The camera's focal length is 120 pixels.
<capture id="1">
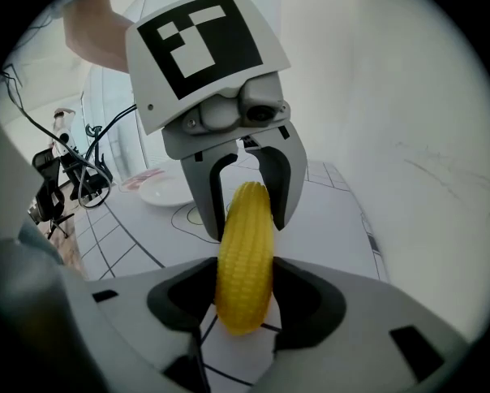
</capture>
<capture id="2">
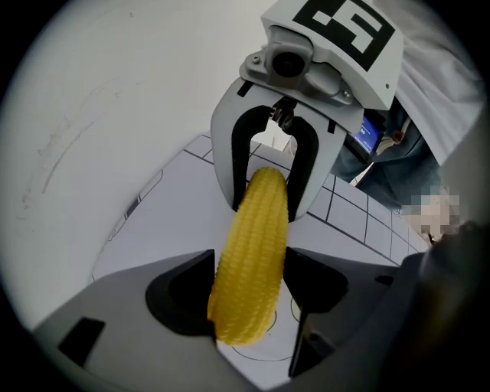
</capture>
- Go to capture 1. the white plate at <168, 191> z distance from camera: 217mm
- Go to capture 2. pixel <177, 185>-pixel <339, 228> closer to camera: pixel <339, 228>
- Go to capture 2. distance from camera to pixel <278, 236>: 79mm
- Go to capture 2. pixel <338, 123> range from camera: 66mm
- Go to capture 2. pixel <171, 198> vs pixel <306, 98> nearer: pixel <306, 98>
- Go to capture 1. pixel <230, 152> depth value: 91mm
